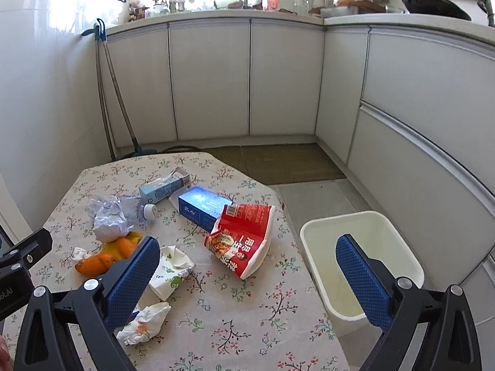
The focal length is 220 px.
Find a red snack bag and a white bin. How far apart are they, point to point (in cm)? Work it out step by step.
Red snack bag: pixel (247, 239), depth ≈ 35.3 cm
White bin: pixel (320, 256), depth ≈ 46.6 cm
Gap across the image ≈ 19.0 cm
Depth gap = 46.6 - 35.3 = 11.3 cm
Total distance = √(gap across the image² + depth gap²) = √(19.0² + 11.3²) = 22.1 cm
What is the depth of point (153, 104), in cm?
101.1
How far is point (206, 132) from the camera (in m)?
1.159
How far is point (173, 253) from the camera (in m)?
0.318
